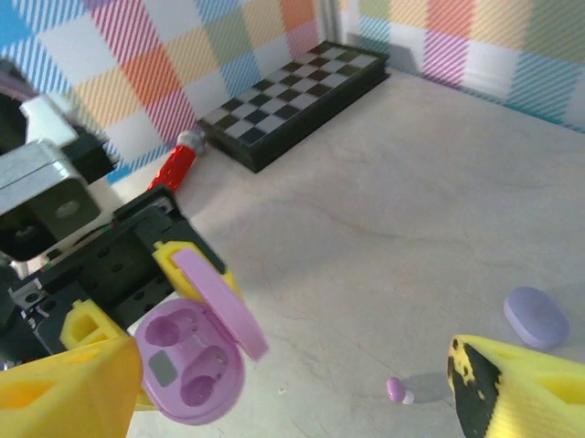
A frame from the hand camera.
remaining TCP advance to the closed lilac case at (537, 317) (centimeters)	19.3
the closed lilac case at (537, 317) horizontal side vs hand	right
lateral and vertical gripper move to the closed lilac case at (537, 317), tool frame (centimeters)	right by 23.1 / down by 15.7
